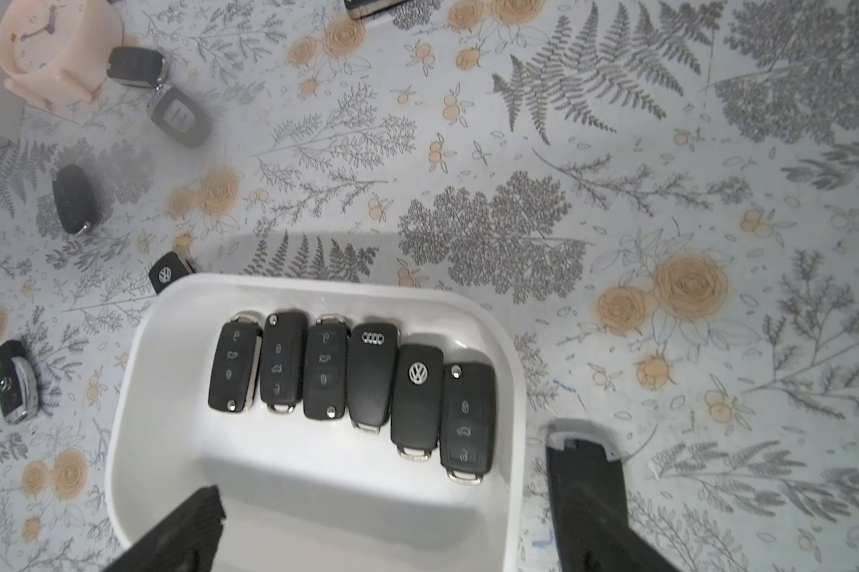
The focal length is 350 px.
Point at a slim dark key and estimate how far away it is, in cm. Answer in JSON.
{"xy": [470, 378], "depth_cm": 22.2}
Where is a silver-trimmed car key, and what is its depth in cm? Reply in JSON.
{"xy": [240, 343], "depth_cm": 26.9}
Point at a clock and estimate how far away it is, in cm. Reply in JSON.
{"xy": [62, 31], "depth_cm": 37.0}
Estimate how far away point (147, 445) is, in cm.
24.3
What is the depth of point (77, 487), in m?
0.305
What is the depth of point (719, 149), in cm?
22.8
